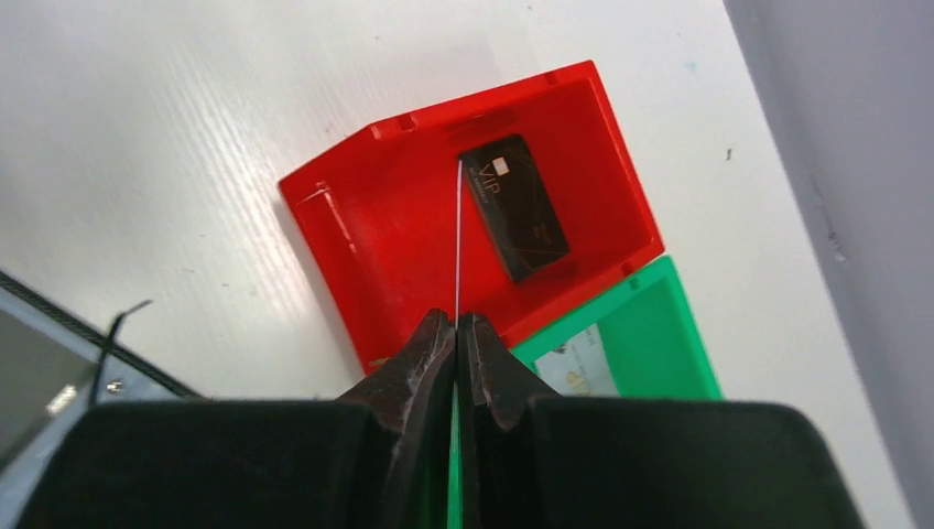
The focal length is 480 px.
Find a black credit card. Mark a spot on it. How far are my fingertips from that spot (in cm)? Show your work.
Where the fingertips would meet: pixel (455, 321), depth ≈ 14.9 cm
Black credit card: pixel (500, 171), depth ≈ 31.4 cm
Forward = object depth − fingertip depth = 31.4 − 14.9 = 16.5 cm
Right of the fingertips ≈ 2.7 cm
Down from the fingertips ≈ -7.8 cm
Distance = √(forward² + right² + down²) = √(16.5² + 2.7² + (-7.8)²) = 18.4 cm
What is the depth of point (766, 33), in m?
0.47
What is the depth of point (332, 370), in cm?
26.8
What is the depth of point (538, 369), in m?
0.32
